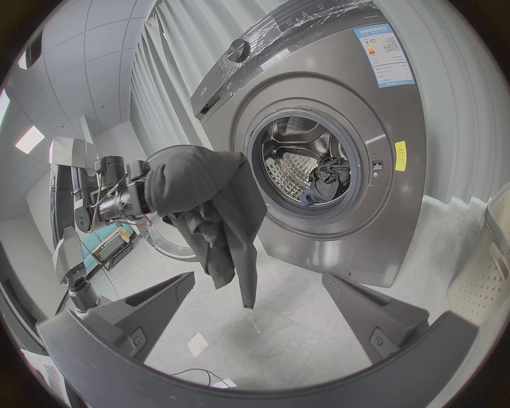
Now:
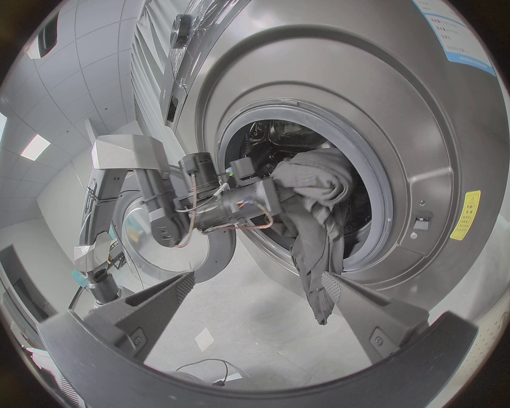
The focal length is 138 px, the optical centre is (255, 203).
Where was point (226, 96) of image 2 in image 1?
[266, 100]
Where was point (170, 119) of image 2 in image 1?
[203, 112]
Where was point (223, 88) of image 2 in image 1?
[265, 95]
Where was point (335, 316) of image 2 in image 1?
hidden
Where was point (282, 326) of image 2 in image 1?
[289, 295]
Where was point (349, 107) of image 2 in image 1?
[335, 112]
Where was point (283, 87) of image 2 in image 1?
[303, 101]
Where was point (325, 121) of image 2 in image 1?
[324, 118]
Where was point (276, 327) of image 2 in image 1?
[283, 298]
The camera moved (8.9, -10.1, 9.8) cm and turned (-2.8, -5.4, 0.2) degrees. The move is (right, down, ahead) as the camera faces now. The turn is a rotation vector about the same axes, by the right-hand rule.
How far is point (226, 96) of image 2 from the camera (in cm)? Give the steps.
Match in image 1: (266, 100)
Lens distortion: too large to triangulate
Depth ≈ 16.0 cm
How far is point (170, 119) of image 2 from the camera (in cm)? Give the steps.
Match in image 1: (203, 112)
Lens distortion: too large to triangulate
Depth ≈ 30.3 cm
